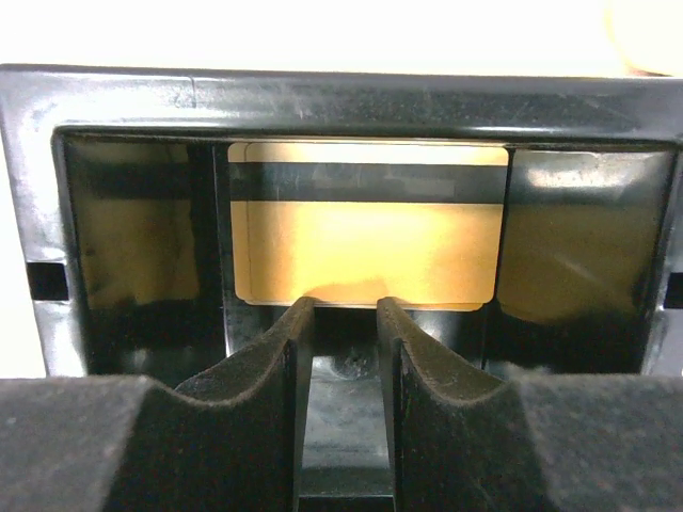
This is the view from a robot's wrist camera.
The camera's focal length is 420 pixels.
Query: Checking: how far is point (147, 237) from my camera right now?
Result: 9.9cm
Query: Determine the distance from point (147, 237) to point (274, 170).
Result: 5.0cm
Query: point (418, 340) vs point (274, 170), which is further away
Result: Point (274, 170)
